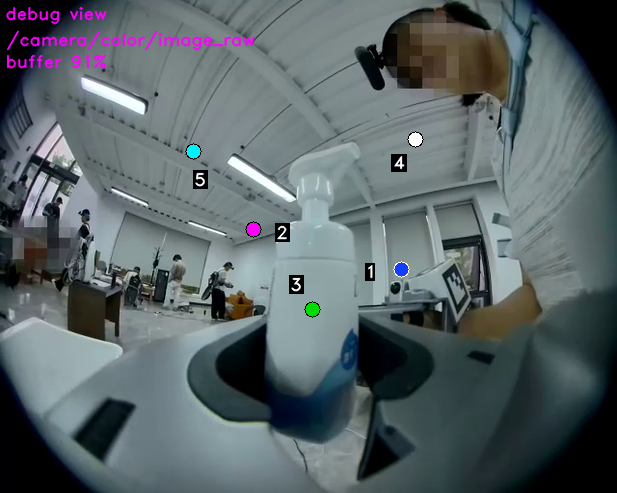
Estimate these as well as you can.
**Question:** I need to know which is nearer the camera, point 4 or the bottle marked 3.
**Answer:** The bottle marked 3

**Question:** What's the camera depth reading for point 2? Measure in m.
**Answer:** 4.69 meters

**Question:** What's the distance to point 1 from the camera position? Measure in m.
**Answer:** 2.19 meters

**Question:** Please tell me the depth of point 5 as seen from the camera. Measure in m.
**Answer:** 1.68 meters

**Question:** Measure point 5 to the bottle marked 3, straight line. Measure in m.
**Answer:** 2.84 meters

